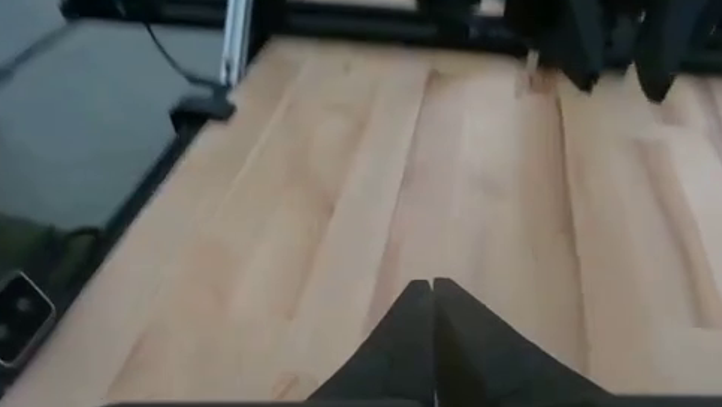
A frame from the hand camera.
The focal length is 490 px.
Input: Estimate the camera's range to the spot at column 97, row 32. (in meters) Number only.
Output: 0.614
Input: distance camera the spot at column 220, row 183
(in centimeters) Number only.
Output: 41.0
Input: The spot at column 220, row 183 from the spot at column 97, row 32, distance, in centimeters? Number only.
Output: 34.8
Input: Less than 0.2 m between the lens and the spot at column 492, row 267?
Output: no
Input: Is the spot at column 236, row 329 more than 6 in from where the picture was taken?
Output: yes
